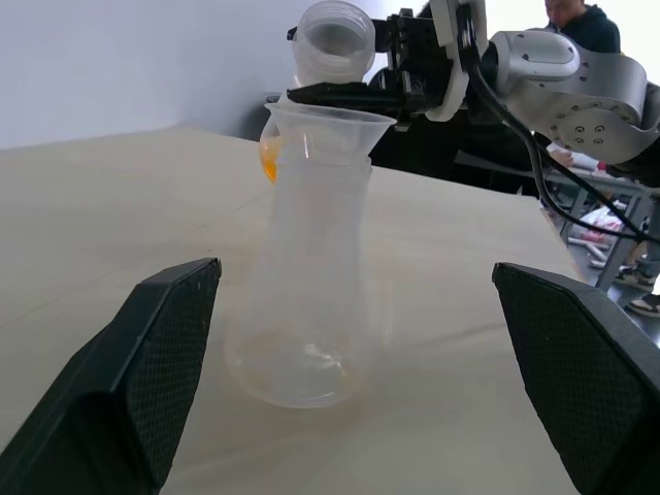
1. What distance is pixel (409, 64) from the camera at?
0.229 meters.
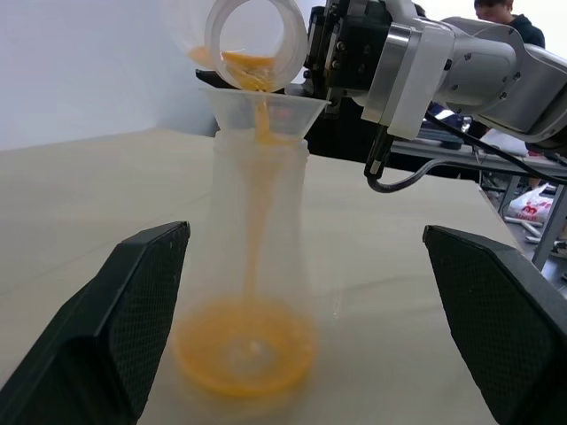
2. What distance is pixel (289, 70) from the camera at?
0.189 meters.
